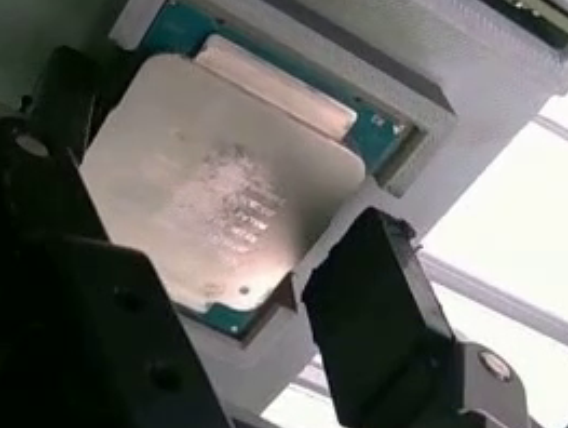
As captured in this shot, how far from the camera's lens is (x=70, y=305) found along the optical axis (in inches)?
3.17

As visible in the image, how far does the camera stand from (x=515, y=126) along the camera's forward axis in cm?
16.2

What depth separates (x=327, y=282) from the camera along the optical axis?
0.484 ft

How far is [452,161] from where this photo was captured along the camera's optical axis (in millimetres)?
163

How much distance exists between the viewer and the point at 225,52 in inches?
5.30

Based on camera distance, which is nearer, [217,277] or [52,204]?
[52,204]

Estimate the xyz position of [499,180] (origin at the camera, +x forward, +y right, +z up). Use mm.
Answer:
(176, 42, 7)

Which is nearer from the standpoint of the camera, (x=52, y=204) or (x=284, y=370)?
(x=52, y=204)

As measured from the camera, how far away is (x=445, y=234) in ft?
0.596

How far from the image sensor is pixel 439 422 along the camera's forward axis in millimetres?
108

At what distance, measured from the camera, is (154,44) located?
5.28 inches

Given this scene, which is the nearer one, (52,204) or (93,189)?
(52,204)

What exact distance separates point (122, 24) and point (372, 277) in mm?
56

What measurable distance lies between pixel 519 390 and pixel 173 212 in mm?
61

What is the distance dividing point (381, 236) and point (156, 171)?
0.126 feet

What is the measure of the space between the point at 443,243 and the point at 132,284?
0.350 feet

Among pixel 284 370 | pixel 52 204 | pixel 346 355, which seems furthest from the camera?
pixel 284 370

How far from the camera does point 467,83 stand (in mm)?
155

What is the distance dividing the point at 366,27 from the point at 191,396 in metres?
0.088

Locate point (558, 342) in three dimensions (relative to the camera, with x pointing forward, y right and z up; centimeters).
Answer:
(20.3, 6.1, -2.9)

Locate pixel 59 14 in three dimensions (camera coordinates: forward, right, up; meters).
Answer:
(0.141, -0.038, 0.034)

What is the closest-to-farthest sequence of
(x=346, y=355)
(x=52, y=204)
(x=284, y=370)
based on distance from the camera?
(x=52, y=204), (x=346, y=355), (x=284, y=370)

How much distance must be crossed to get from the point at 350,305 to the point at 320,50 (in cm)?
4.1
